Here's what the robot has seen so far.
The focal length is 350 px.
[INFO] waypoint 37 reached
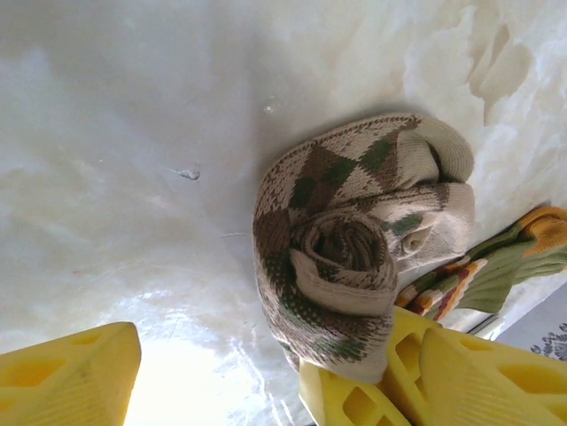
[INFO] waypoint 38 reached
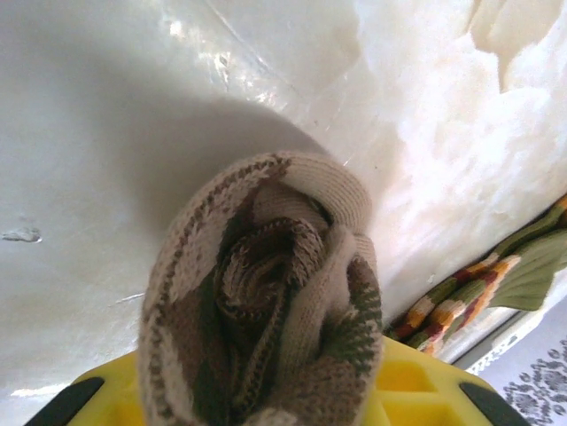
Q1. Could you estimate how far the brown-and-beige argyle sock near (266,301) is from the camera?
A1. 0.077 m

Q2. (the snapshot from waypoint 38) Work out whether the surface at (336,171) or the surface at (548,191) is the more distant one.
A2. The surface at (548,191)

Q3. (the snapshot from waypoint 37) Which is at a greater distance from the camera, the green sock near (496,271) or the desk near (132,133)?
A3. The green sock

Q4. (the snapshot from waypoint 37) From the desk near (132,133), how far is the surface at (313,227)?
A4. 0.064 m

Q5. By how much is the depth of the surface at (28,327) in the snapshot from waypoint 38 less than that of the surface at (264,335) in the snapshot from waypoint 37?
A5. 0.109 m

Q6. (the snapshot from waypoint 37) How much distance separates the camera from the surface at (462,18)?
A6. 0.111 m

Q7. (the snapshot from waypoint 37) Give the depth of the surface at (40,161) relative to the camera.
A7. 0.080 m

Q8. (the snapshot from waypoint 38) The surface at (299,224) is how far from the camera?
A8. 0.081 m

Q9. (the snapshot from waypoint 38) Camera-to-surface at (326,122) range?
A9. 0.083 m

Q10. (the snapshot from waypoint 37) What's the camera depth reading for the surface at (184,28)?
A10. 0.076 m

